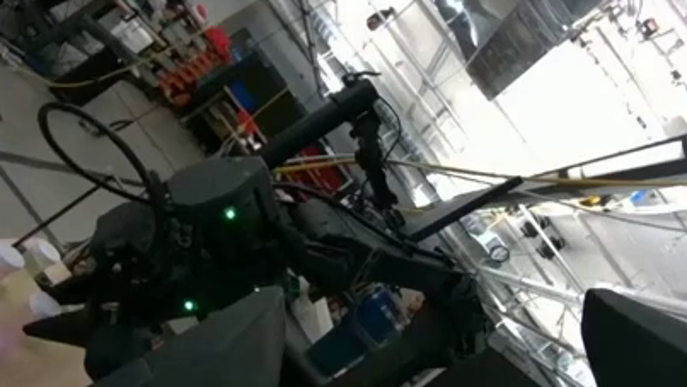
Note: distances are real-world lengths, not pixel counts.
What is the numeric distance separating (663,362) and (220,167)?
1.328ft

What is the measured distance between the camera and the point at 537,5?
315.6 cm

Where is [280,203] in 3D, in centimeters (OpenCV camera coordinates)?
(-5.4, 0.9, 48.7)

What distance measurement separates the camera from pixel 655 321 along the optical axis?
0.082 metres

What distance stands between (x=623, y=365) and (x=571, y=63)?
12.358 feet

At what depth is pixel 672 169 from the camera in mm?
2060

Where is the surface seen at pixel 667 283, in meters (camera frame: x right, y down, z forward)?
(2.498, 0.695, 4.033)

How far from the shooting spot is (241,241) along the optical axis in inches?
17.37

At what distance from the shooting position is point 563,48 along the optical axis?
137.00 inches

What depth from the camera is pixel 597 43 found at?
10.491 feet

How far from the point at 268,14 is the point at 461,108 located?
180.8 cm

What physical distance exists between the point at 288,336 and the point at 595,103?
10.074ft

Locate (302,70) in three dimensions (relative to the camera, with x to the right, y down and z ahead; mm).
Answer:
(-341, -1053, 4844)

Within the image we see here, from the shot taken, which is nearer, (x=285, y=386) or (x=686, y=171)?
(x=285, y=386)

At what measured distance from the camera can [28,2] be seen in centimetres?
390.0

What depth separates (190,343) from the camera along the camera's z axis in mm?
80

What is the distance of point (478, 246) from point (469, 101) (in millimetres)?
1375

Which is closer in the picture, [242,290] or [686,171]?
[242,290]

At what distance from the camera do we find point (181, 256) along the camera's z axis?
450 mm

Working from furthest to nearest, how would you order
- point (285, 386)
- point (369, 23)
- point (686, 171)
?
point (369, 23) → point (686, 171) → point (285, 386)

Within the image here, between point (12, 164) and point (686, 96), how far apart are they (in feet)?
11.542

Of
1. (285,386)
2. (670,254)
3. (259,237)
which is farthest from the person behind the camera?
(670,254)

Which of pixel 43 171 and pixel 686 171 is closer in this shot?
pixel 686 171
